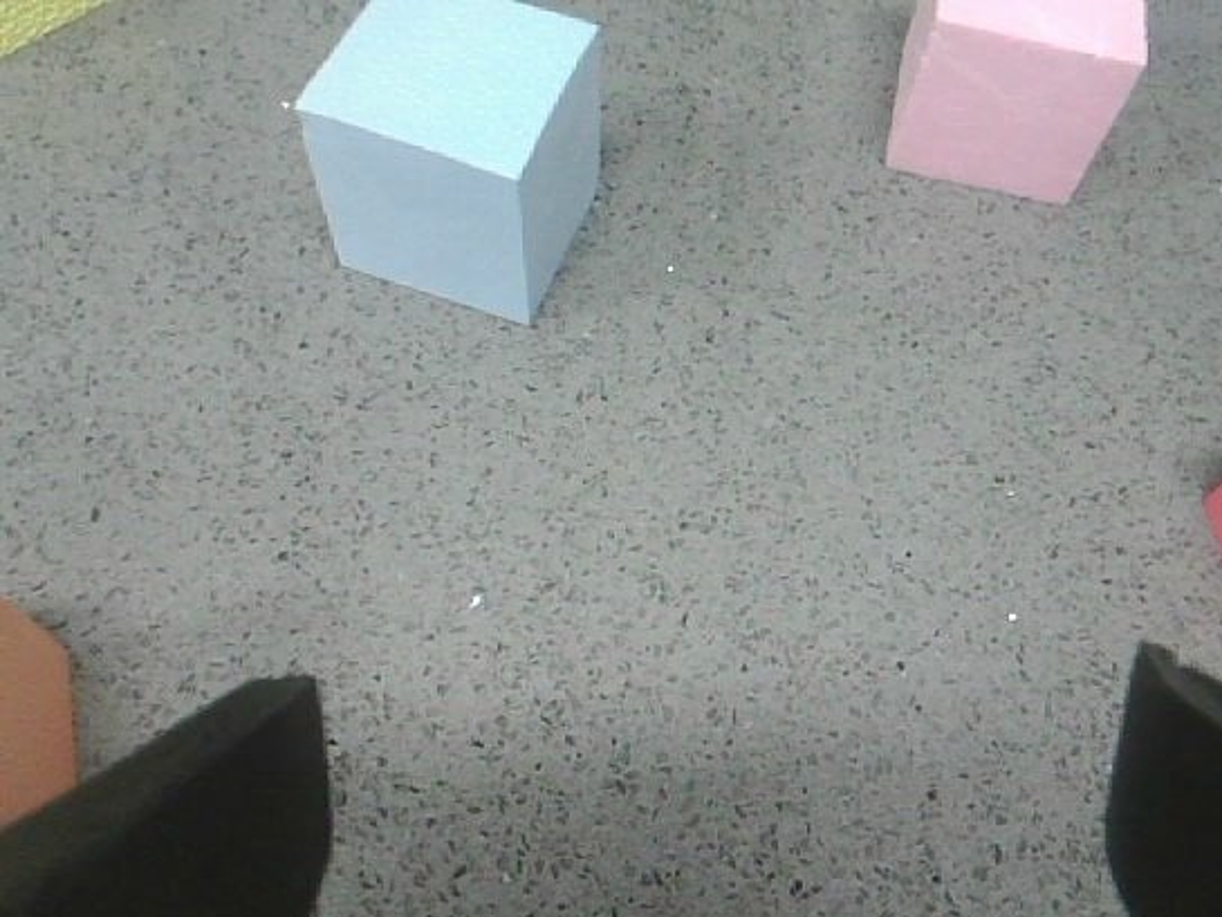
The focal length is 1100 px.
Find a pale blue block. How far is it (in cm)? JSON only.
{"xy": [451, 110], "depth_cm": 28.0}
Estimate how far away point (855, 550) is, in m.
0.301
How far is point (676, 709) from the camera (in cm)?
27.4
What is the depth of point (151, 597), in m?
0.274
